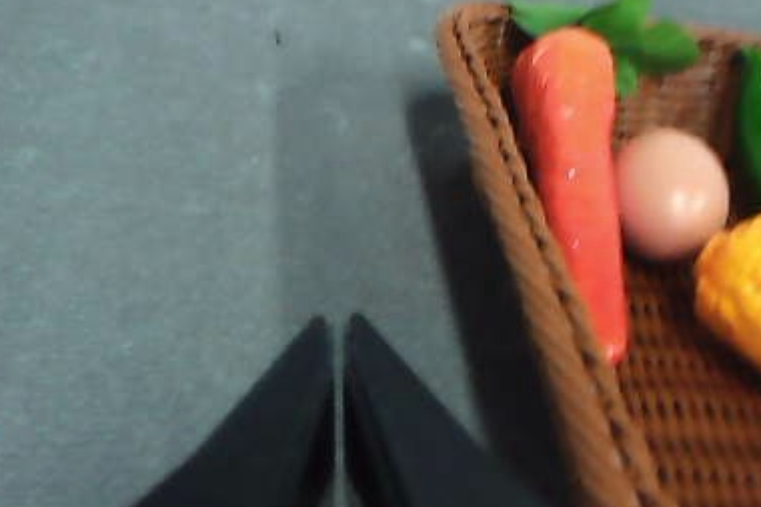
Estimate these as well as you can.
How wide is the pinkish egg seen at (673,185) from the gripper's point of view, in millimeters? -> 40 millimeters.
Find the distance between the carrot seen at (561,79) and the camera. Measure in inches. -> 14 inches.
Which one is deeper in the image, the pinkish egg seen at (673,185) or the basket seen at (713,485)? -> The pinkish egg.
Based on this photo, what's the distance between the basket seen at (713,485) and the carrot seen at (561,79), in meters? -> 0.15 meters.
